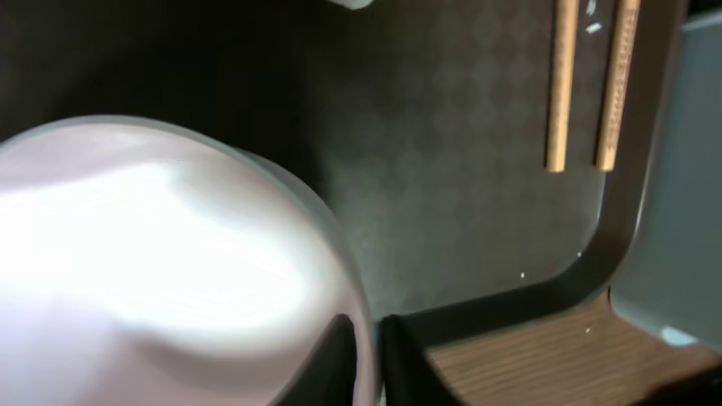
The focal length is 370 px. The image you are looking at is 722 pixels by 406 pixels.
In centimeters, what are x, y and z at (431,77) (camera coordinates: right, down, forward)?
(2.7, -5.2, 14.9)

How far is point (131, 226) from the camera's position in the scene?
118mm

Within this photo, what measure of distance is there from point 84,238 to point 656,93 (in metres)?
0.24

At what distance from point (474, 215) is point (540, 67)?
0.237 feet

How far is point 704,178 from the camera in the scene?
16.4cm

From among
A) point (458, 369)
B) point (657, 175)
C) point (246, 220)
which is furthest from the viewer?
point (458, 369)

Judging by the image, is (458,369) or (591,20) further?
(458,369)

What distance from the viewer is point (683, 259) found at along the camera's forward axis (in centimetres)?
17.9

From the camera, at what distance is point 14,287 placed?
10.9 cm

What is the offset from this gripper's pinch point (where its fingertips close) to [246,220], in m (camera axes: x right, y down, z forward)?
(-0.038, -0.028, 0.025)

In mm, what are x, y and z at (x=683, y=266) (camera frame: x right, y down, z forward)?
(158, 31, 179)

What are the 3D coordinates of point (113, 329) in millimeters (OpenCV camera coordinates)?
(-86, 43, 125)

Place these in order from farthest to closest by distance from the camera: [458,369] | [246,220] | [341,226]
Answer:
[458,369] → [341,226] → [246,220]

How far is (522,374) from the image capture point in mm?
224

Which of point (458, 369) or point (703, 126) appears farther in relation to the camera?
point (458, 369)

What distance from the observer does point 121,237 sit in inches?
4.67

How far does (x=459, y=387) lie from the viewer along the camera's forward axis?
0.21 metres

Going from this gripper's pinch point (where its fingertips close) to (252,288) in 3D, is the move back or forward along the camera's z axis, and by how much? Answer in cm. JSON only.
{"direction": "forward", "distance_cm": 3.1}

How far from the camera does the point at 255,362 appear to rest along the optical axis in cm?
12.9

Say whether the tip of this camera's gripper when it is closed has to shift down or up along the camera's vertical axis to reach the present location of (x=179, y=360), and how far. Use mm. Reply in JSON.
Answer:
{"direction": "down", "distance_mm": 22}

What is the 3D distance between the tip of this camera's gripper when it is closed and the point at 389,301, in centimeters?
8.5

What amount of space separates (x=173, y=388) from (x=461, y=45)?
16.9cm

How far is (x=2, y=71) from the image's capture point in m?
0.11

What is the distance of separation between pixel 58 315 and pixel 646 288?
0.873 ft

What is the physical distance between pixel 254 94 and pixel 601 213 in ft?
0.60

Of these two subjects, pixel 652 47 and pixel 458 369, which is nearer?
pixel 652 47

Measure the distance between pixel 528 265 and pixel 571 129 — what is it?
72 millimetres
